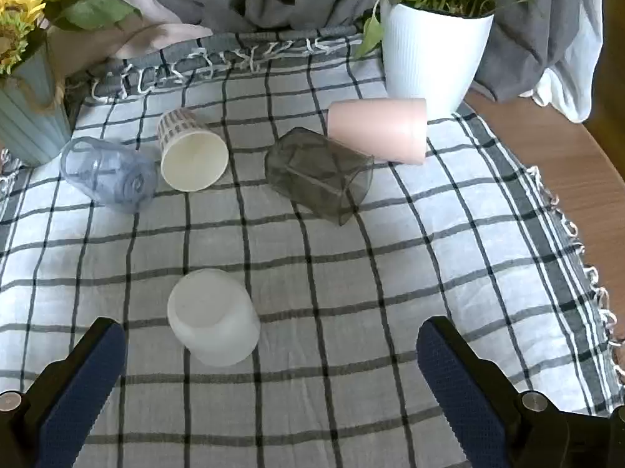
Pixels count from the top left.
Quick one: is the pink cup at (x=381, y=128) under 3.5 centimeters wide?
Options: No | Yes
No
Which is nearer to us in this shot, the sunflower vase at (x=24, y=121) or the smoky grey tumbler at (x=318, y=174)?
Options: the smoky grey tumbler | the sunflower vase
the smoky grey tumbler
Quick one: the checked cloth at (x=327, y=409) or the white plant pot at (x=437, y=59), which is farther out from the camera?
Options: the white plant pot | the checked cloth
the white plant pot
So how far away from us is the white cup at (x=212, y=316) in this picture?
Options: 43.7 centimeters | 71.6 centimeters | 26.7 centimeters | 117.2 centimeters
26.7 centimeters
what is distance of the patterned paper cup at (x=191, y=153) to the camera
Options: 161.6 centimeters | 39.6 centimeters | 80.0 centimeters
39.6 centimeters
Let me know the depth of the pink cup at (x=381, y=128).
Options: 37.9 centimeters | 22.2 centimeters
37.9 centimeters
